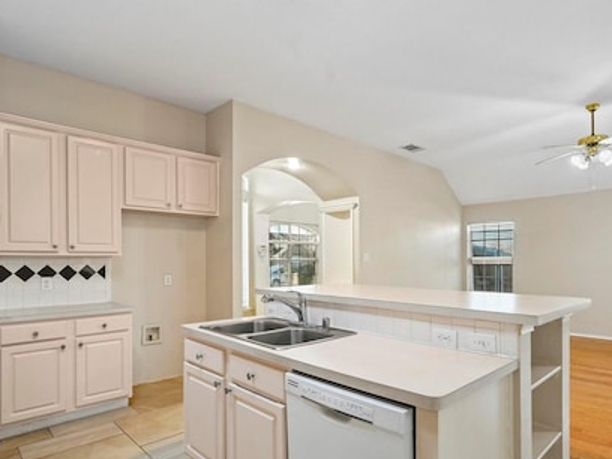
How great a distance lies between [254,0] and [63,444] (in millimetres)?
3134

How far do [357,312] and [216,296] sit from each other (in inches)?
90.0

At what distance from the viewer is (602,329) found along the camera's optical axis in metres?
5.57

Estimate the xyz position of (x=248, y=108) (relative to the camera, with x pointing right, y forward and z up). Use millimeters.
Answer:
(-568, 4068, 1208)

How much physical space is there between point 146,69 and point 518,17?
9.35ft

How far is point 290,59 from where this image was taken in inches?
125

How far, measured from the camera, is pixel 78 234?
3.25 m

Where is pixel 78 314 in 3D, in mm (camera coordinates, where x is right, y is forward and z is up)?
(-1708, 2977, -656)

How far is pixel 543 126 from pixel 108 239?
4.71 meters

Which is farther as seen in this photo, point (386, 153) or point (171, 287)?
point (386, 153)

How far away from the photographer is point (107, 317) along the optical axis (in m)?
3.11

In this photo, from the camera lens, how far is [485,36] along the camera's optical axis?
2.73 m

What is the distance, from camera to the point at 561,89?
3.42m

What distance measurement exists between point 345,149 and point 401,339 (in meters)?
3.55

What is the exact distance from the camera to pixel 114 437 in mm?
2679

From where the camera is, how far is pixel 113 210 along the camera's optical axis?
344 cm

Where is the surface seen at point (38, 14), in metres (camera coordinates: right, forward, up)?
(-1.72, 2.74, 1.38)

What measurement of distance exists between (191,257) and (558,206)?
5824 millimetres

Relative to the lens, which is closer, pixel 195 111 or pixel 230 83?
pixel 230 83

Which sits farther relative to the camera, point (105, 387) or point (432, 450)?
point (105, 387)

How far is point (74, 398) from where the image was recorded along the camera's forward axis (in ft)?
9.56

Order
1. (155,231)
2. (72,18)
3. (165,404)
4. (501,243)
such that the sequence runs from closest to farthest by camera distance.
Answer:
(72,18) → (165,404) → (155,231) → (501,243)

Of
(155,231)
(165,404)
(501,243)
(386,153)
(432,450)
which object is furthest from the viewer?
(501,243)
